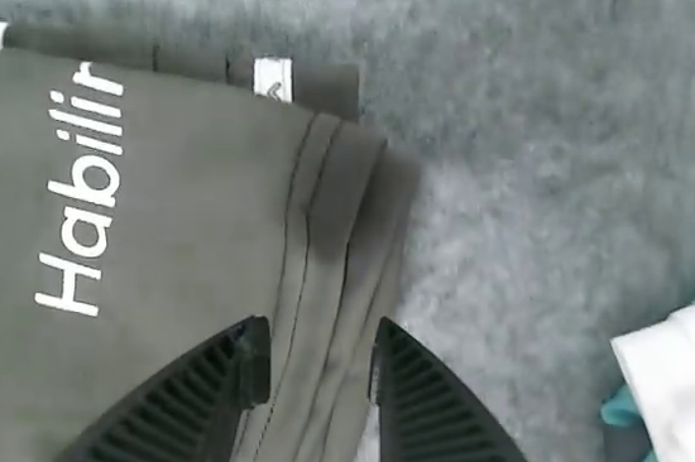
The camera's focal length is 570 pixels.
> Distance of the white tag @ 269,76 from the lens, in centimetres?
~16.8cm
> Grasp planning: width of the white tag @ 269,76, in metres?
~0.012m
